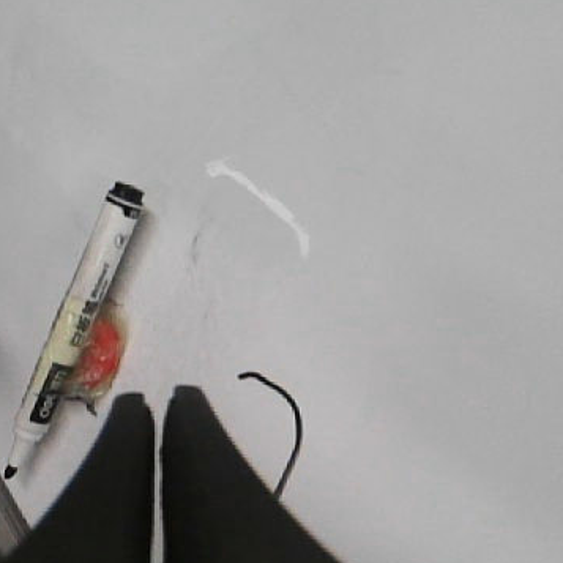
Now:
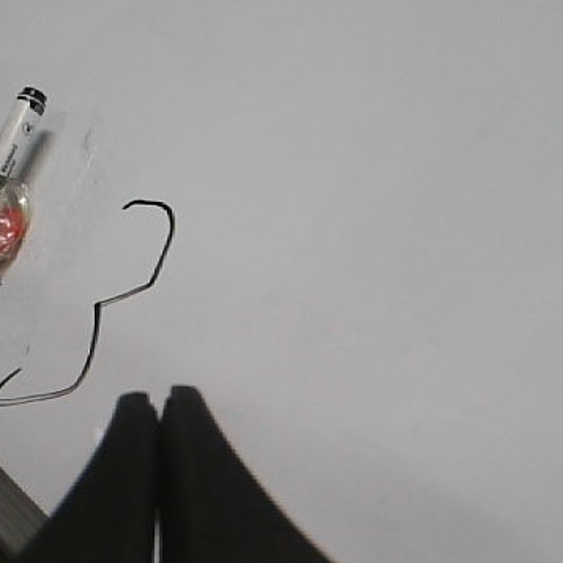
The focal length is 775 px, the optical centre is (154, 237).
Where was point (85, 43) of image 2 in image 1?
[198, 79]
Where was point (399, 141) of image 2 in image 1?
out of view
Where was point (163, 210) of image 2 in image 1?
[288, 404]
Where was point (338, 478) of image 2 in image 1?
out of view
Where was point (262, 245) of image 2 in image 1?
[408, 519]
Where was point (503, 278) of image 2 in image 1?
out of view
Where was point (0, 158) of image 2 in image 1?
[89, 281]
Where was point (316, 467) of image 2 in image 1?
out of view
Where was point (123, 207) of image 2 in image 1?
[239, 376]
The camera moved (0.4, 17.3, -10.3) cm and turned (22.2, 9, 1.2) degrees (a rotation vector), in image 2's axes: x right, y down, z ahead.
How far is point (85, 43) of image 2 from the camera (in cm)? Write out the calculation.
In image 1: (198, 79)
Lens distortion: small
Corrected for the turn = (198, 79) rotated by (-22.2, -9, -1.2) degrees = (74, 384)
Disparity in y = 384 - 43 = 341 px
Pixels from centre = 384 - 237 = 147 px
Depth = (focal length * move down - pixels from centre * move ahead) / disparity = (775 * 17.3 - 147 * (-10.3)) / 341 = (13407.5 - (-1514.1)) / 341 = 14921.6 / 341 = 43.8 cm
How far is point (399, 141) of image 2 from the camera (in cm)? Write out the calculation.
In image 1: out of view, so can't triangulate
Depth by eye ≈ 30.1 cm
